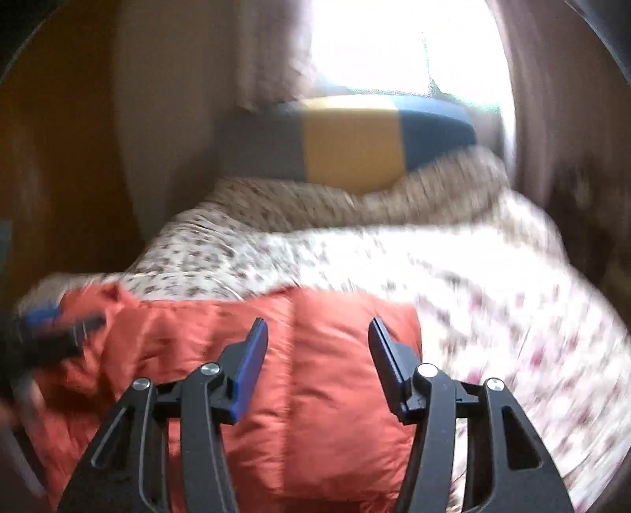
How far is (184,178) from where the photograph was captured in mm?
1233

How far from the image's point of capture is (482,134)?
3.070 feet

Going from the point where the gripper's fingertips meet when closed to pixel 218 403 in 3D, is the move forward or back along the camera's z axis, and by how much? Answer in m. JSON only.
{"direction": "back", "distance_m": 0.066}

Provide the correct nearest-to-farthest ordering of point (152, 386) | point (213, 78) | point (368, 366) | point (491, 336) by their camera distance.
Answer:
point (152, 386)
point (368, 366)
point (491, 336)
point (213, 78)

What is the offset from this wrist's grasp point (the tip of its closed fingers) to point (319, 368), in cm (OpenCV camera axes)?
(0.3, 4.3, 4.3)

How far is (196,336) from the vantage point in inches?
7.62

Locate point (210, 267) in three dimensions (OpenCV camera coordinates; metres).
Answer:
(-0.252, 0.007, 0.549)

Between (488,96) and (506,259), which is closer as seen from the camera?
(506,259)

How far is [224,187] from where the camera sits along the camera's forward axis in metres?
0.889

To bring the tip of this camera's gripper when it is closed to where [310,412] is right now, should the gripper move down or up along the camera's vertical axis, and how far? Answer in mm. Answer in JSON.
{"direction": "down", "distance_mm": 65}

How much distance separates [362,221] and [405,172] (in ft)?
0.887

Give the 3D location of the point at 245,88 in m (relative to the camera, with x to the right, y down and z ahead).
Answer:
(-0.313, -0.795, 0.854)

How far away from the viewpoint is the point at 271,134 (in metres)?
0.835

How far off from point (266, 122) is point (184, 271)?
66.2 cm

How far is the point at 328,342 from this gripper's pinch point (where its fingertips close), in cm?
6.8

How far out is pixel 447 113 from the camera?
77.4cm

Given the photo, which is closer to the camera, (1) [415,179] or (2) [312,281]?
(2) [312,281]

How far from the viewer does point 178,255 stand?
1.877ft

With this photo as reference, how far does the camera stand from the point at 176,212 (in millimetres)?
1354

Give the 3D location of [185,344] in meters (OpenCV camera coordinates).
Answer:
(-0.113, 0.070, 0.183)

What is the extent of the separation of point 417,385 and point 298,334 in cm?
14.1

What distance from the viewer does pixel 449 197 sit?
0.812 m

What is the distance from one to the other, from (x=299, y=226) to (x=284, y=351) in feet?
2.374

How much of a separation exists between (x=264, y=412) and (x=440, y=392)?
128mm

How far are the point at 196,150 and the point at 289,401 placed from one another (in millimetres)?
1392

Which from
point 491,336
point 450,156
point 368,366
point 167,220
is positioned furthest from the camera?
point 167,220
